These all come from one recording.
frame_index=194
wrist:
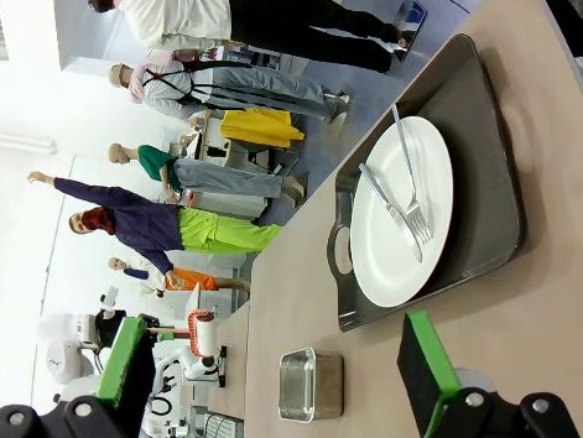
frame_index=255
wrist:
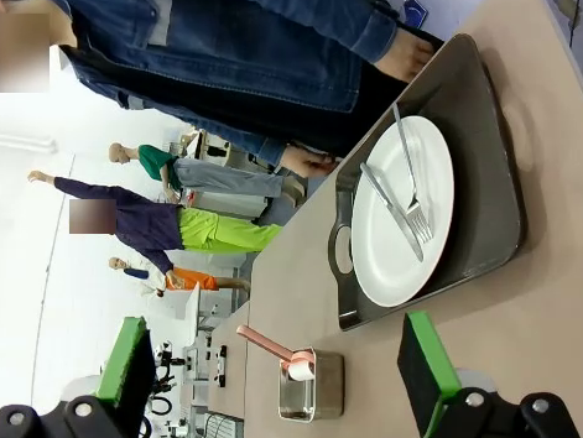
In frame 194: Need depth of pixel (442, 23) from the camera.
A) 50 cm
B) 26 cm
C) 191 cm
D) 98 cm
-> C
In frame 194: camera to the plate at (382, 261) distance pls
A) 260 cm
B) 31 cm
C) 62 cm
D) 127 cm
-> C
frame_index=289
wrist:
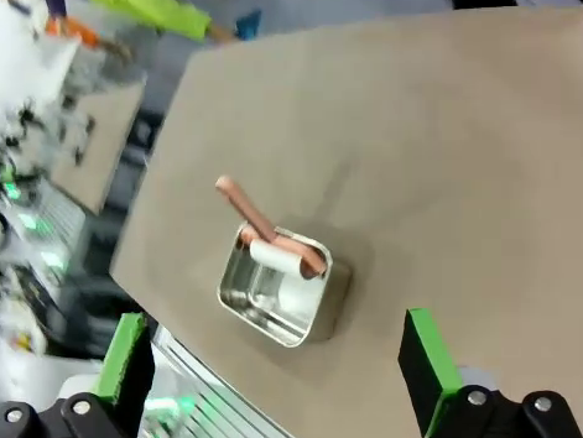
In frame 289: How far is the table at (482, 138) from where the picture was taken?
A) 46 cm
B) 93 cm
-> A
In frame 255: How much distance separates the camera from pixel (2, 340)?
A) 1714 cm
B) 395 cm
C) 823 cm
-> B
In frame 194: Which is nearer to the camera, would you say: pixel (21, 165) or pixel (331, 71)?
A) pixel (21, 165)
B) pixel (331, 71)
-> B
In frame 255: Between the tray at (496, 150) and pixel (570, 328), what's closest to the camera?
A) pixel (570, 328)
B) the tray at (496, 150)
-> A
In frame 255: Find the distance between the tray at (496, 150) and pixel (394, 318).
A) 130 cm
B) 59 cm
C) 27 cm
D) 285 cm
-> C
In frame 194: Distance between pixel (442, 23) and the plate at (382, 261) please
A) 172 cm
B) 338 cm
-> A
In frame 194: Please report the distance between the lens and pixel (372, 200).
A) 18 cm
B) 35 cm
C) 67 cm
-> C
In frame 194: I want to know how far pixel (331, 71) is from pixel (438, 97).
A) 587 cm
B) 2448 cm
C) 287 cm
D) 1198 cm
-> C
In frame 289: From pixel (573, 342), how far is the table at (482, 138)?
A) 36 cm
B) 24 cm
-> B
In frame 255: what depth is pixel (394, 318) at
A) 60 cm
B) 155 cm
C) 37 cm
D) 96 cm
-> A
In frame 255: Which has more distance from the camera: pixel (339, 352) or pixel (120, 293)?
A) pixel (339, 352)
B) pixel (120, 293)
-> B
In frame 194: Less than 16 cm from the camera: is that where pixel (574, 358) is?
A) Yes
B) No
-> B
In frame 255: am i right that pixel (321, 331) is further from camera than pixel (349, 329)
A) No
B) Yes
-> B
